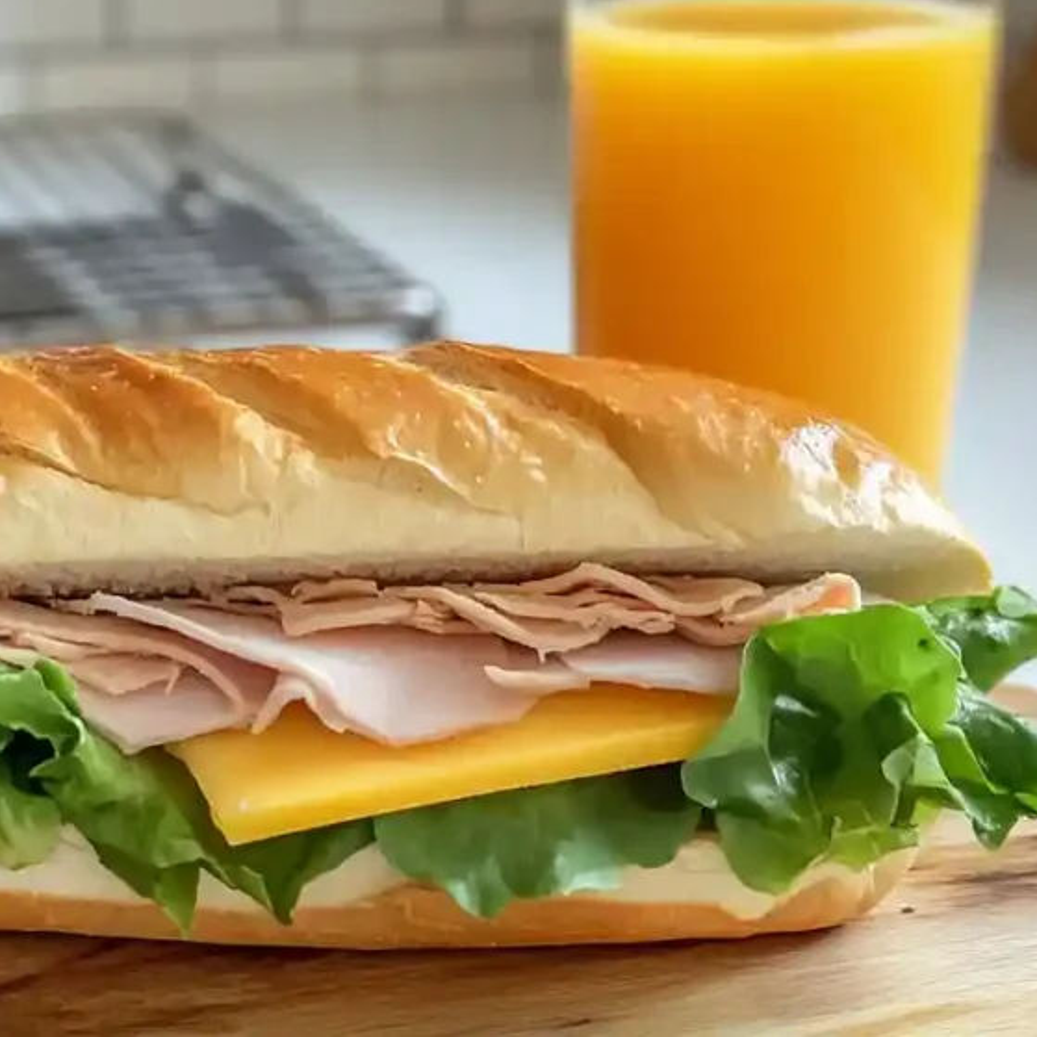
(1) I want to know how far the glass of orange juice seen at <785, 154> is from the golden bread crust seen at <273, 475>. Give it in cm. No need to be exact.
Solution: 14 centimetres
(2) Can you tell me which is farther away, the sandwich or the glass of orange juice seen at <785, 154>?
Solution: the glass of orange juice
(3) Compute the depth of the golden bread crust seen at <273, 475> in camera coordinates. Give it in cm. No need to be exact.
Solution: 47 centimetres
(4) what depth is the cheddar cheese slice seen at <442, 770> at
Give it in cm. No need to be exact.
Solution: 46 centimetres
